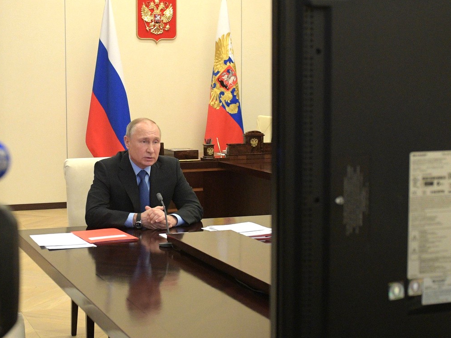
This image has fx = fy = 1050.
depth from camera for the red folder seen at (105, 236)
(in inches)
About 182.6 in from the camera.
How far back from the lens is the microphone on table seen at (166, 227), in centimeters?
About 477.6 cm from the camera.
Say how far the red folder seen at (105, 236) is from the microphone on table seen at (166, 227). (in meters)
About 0.307 m apart.
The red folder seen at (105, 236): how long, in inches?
close to 11.7 in
